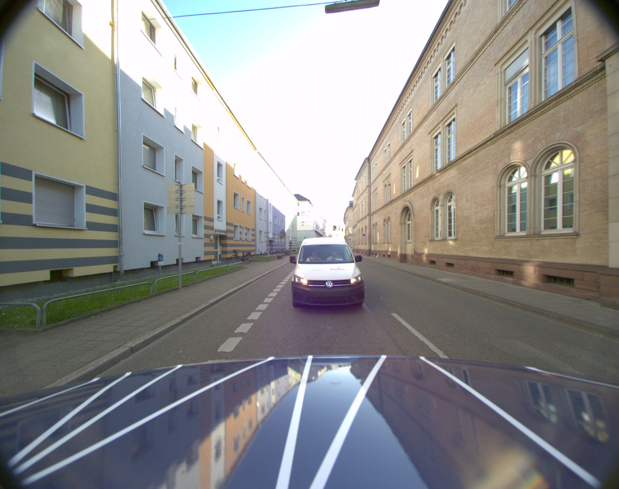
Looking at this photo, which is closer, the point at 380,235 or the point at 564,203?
the point at 564,203

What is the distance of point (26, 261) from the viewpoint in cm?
530

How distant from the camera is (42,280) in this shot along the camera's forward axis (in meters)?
5.63

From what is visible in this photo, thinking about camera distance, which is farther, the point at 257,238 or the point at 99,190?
the point at 257,238

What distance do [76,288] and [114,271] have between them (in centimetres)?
124

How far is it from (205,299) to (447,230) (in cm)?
1564

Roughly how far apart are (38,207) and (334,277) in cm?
803

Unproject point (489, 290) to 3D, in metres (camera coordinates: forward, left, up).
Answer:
(7.71, -6.35, -1.55)

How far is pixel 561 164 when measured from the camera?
21.7 ft

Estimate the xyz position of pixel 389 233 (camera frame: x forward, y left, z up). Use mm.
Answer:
(23231, -8463, 1464)

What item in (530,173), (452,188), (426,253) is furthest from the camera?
(426,253)

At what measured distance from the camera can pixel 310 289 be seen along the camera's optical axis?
4834 millimetres

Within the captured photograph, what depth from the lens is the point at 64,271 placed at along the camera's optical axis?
6145mm

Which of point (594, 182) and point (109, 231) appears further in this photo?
point (109, 231)

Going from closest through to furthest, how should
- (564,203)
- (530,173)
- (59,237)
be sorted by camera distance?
(59,237) < (564,203) < (530,173)

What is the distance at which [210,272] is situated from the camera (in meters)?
11.6

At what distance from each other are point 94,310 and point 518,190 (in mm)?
13326

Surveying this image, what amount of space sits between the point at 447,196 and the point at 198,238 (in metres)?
14.9

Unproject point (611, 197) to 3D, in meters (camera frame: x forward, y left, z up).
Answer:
(4.99, -6.90, 1.14)

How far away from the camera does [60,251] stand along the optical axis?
6.02 m

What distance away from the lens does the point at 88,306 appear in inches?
199

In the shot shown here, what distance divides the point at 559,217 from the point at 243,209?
792 inches

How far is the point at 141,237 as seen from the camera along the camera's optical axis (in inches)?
349
